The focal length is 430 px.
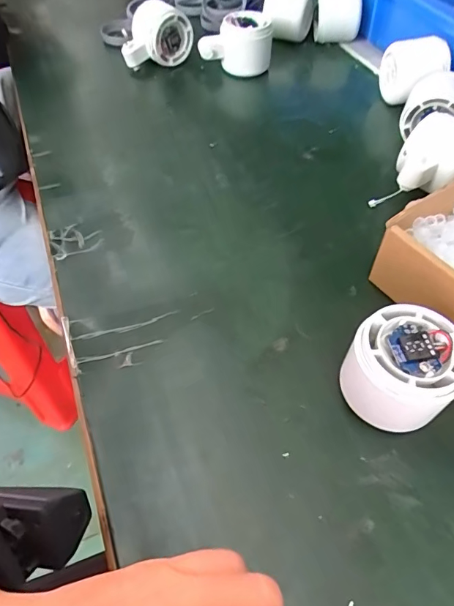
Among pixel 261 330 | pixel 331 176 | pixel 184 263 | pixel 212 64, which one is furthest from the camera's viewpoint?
pixel 212 64

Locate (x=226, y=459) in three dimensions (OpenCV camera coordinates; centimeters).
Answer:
(0.0, 8.7, 23.6)

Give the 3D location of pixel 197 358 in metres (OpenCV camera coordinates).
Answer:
(-0.019, 0.035, 0.270)

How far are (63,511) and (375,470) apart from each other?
162 mm

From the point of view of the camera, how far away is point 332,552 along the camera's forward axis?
8.29 inches

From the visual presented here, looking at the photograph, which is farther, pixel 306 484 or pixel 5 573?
pixel 306 484

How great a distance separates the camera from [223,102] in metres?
0.504

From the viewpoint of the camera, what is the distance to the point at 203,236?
0.337 m

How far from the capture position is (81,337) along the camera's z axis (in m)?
0.279

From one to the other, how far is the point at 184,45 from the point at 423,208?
1.271 ft

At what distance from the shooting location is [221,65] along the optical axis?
1.694 feet

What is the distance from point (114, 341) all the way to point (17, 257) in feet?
1.134

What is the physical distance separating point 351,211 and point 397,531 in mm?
248

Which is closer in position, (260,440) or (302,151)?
(260,440)

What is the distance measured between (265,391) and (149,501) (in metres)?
0.090

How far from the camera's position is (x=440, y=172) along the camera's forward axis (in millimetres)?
343

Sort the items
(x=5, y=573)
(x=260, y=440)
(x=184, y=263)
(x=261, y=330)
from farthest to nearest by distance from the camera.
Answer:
(x=184, y=263) > (x=261, y=330) > (x=260, y=440) > (x=5, y=573)

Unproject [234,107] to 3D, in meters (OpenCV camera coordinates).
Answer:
(0.009, -0.221, 0.489)

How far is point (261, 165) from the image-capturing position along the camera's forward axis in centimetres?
41.7

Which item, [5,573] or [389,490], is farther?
[389,490]

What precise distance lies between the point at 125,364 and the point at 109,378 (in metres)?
0.013

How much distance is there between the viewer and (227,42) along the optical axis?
489 millimetres

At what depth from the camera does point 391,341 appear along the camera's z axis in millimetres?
231
